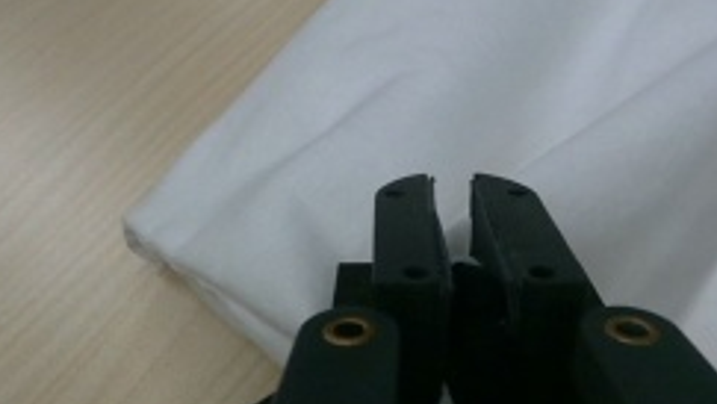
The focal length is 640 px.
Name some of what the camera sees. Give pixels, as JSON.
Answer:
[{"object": "cloth", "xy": [686, 51]}]

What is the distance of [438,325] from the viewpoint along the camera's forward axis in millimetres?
79

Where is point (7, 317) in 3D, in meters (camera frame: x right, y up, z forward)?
(-0.110, -0.036, 0.208)

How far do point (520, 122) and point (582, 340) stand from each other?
0.115m

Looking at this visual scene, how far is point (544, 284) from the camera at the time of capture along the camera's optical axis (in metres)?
0.076

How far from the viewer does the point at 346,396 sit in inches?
2.46

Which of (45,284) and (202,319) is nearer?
(202,319)

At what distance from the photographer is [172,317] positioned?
187 millimetres

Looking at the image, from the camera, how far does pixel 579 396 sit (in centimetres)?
7.3

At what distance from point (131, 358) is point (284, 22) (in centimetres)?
15.0

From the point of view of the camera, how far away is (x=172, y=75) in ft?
0.873

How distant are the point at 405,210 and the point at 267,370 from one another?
0.085m

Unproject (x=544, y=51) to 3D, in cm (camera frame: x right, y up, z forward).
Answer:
(5.6, 4.5, 18.7)

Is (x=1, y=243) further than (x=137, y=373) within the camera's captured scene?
Yes

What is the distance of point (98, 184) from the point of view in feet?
0.772

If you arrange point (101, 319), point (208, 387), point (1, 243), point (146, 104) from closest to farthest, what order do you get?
point (208, 387)
point (101, 319)
point (1, 243)
point (146, 104)

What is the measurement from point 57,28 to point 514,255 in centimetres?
31.0

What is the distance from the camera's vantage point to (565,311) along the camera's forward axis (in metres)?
0.076
